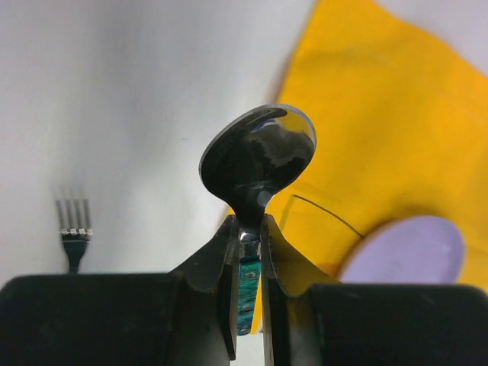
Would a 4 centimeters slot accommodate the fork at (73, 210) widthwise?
Yep
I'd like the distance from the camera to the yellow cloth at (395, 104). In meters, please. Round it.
The yellow cloth at (395, 104) sits about 0.31 meters away.
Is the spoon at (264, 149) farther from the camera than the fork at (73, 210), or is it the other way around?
I'd go with the fork.
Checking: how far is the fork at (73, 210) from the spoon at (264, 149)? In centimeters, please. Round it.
21 centimeters or so.
